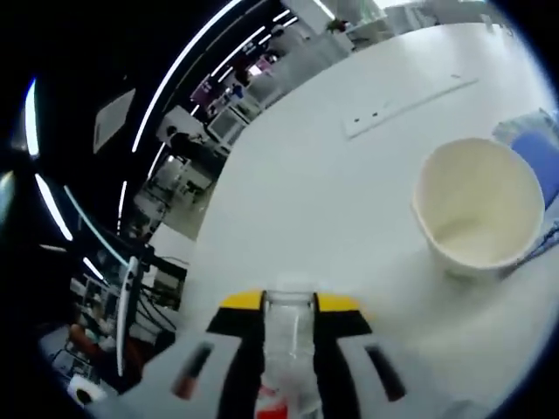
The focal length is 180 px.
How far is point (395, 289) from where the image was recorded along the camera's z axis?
0.117 meters

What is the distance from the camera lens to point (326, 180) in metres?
0.239

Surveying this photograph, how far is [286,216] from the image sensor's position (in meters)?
0.255

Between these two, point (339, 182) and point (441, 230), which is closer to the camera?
point (441, 230)

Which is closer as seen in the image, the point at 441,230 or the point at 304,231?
the point at 441,230

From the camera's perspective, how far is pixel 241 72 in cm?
198.4

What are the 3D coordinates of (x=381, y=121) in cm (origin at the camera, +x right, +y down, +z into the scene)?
(13.7, -13.3, 22.1)

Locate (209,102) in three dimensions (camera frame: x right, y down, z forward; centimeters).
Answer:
(-143.2, -198.5, 267.2)

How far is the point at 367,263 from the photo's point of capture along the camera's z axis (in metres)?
0.146

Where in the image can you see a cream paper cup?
(476, 208)

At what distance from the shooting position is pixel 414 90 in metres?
0.201

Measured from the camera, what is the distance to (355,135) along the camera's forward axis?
0.244 m

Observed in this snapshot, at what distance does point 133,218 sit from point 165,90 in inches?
150.79

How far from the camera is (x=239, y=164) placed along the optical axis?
1.764 ft

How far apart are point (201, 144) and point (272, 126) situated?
2989mm

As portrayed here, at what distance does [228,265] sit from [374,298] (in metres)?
0.237

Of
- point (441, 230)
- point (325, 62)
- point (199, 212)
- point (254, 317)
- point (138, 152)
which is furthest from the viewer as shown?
point (138, 152)

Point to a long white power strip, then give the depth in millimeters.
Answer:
[410,96], 201 millimeters

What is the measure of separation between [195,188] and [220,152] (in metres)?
1.461
